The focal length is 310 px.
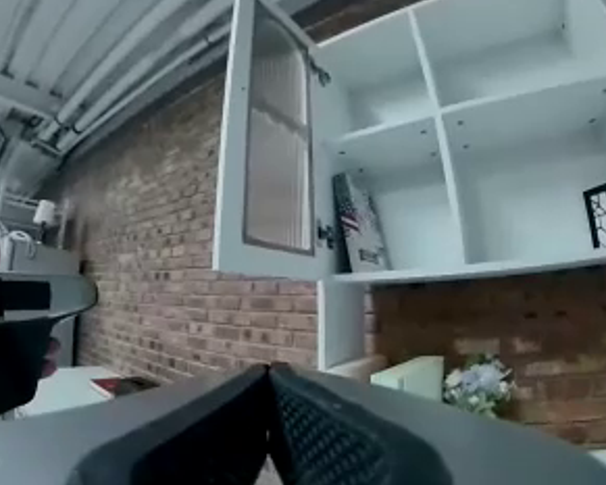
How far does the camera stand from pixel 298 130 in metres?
0.651

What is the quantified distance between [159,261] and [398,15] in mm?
1438

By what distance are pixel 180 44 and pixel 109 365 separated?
1.859 metres

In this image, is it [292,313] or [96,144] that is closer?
[292,313]

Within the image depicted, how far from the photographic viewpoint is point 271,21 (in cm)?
60.7

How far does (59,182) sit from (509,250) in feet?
12.556

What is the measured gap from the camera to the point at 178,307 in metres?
1.348

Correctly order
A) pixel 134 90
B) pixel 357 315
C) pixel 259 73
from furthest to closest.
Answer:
pixel 134 90
pixel 357 315
pixel 259 73

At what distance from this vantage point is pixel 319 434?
0.084m

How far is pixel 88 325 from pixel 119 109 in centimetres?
149.7

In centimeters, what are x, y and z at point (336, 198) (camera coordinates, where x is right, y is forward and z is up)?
(8.0, 74.5, 10.4)

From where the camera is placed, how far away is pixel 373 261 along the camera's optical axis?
2.425 feet

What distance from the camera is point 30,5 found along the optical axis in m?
1.235

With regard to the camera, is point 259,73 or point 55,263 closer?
point 259,73

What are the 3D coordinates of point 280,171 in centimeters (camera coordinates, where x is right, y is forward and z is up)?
(-4.2, 57.3, 13.2)

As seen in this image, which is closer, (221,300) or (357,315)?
(357,315)

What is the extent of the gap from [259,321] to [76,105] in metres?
2.021

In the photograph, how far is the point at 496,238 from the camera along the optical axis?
0.700 m

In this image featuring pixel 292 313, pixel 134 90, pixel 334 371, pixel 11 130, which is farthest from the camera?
pixel 11 130

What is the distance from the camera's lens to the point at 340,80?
888 mm

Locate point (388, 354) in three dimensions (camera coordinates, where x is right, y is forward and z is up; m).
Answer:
(0.238, 0.856, -0.314)

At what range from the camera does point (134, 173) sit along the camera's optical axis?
5.930ft

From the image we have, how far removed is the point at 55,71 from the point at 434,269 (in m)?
2.962
